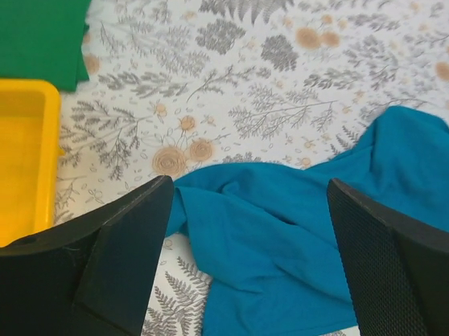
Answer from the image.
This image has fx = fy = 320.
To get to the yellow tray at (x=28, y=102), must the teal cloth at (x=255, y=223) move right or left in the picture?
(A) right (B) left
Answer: B
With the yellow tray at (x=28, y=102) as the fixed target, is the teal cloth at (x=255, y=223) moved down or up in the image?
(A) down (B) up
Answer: B
